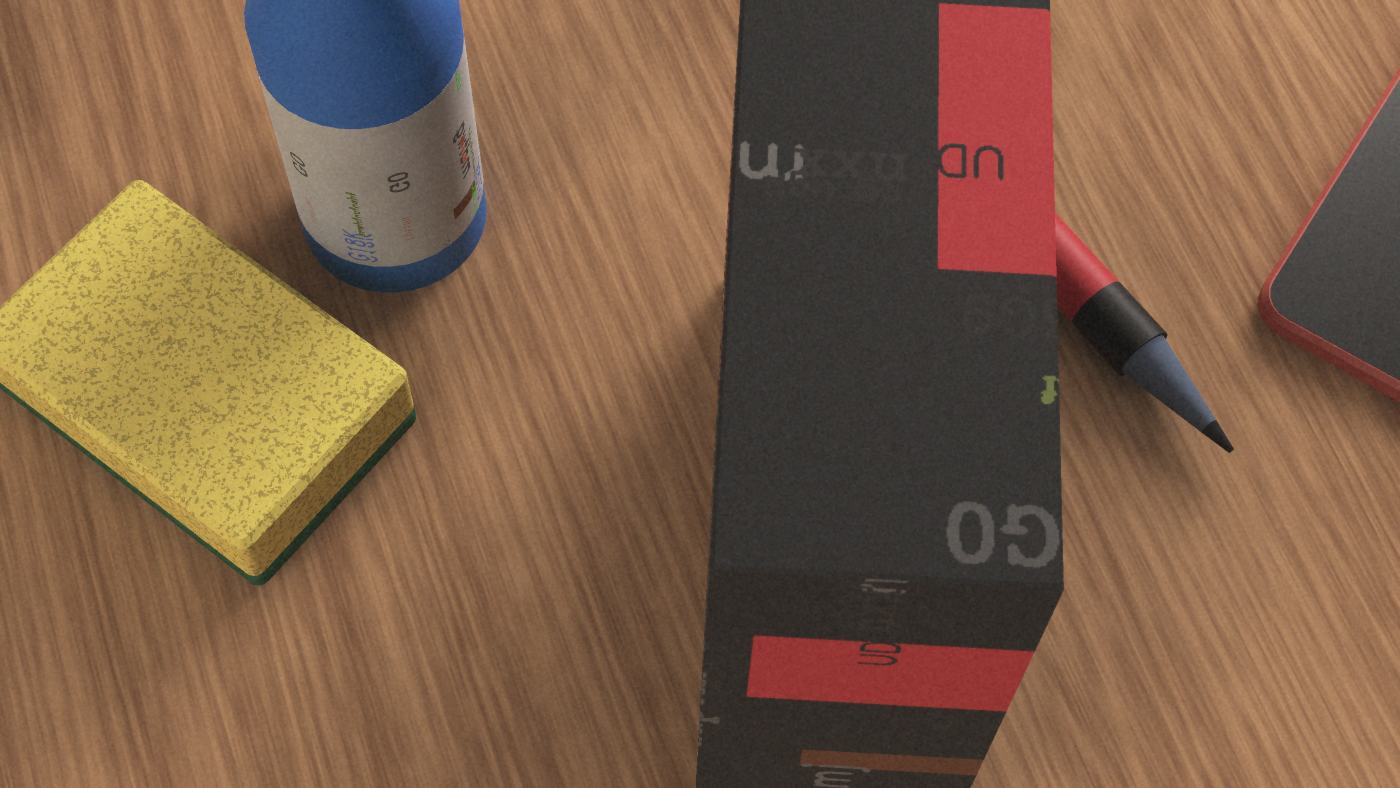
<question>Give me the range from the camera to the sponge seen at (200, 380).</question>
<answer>It's about 56.5 centimetres away.</answer>
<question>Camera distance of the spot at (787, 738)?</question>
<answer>The depth is 45.1 centimetres.</answer>
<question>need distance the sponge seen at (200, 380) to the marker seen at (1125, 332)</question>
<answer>25.0 centimetres or so.</answer>
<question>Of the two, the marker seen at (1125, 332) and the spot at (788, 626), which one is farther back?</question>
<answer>The marker seen at (1125, 332).</answer>
